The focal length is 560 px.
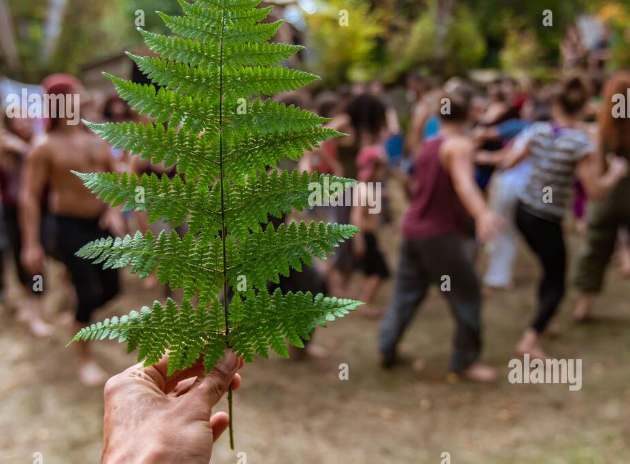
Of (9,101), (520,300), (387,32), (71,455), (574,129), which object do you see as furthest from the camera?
(387,32)

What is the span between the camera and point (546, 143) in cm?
452

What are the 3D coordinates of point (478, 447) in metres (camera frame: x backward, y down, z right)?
(-3.70, 1.43, 1.09)

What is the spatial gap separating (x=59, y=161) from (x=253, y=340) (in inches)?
138

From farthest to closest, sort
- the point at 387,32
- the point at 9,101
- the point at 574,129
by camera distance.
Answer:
the point at 387,32 → the point at 9,101 → the point at 574,129

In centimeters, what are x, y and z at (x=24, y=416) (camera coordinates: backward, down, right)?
(-413, 131, -206)

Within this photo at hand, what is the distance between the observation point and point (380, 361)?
4.87 meters

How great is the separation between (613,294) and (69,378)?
214 inches

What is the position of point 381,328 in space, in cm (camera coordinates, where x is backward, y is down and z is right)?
(-467, 80, 56)

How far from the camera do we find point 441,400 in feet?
14.1

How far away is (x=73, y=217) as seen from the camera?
4.04 metres

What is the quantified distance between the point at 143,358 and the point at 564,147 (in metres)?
4.21

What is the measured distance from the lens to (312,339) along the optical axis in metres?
5.31

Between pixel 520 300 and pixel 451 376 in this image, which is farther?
pixel 520 300

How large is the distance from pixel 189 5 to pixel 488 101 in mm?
8777

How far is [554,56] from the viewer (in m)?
22.8

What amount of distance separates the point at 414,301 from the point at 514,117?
351 cm

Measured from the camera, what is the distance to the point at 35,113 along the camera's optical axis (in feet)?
24.7

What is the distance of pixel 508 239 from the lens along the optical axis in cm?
604

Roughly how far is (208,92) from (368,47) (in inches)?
580

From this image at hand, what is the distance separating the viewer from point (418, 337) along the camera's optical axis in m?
5.36

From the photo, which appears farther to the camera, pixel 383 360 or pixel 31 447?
pixel 383 360

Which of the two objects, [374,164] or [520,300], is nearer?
[374,164]
